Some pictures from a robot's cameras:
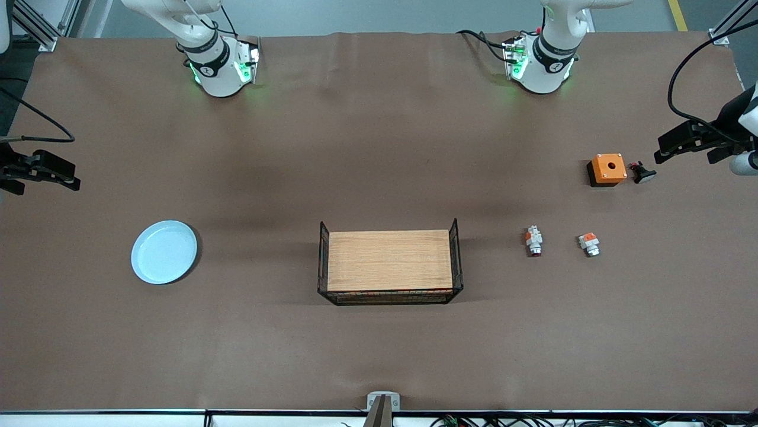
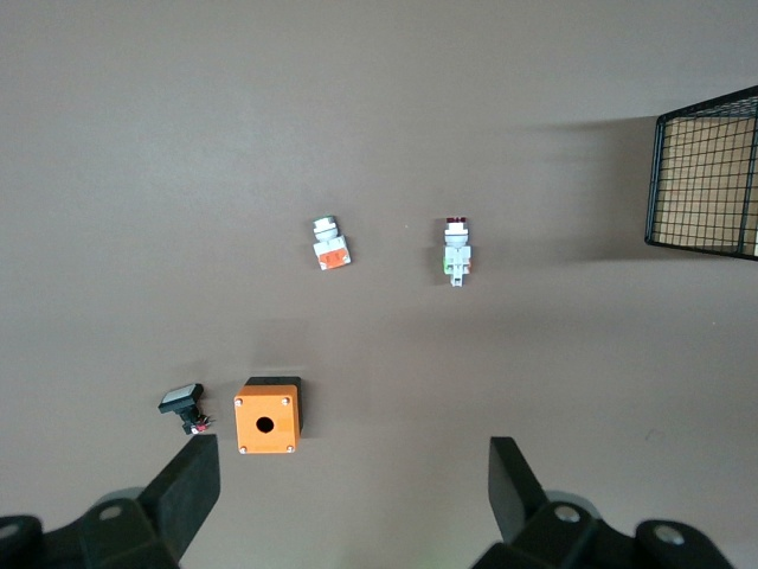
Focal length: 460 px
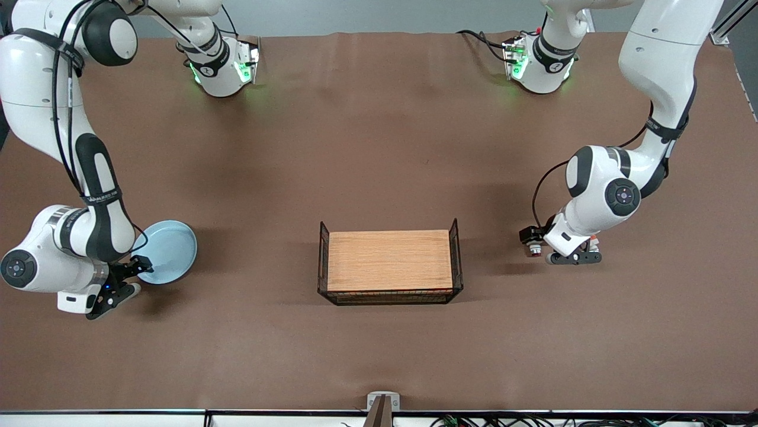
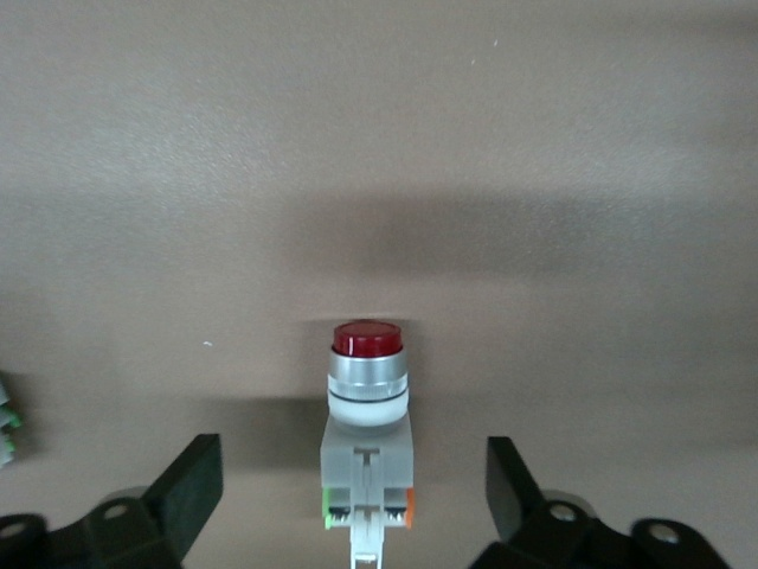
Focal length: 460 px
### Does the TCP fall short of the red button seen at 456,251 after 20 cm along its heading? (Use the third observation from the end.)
yes

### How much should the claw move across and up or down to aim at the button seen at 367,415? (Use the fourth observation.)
0.5 cm right, 2.2 cm up

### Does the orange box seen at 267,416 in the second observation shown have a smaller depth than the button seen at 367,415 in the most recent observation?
no

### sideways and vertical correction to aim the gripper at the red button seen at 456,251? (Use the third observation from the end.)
9.9 cm right, 7.3 cm up

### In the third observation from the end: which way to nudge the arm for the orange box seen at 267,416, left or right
left

